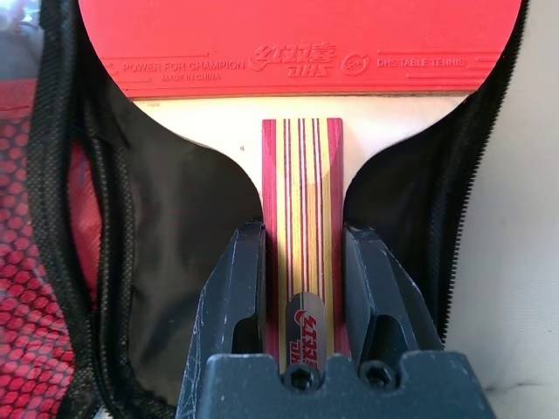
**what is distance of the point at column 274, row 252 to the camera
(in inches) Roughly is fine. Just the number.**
4

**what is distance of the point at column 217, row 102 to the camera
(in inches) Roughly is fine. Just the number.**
4

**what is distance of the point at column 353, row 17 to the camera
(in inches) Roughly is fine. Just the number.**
4

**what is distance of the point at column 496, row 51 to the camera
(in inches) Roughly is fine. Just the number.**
4

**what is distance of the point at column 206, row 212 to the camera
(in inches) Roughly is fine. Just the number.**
5

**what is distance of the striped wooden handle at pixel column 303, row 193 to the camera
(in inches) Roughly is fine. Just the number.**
4

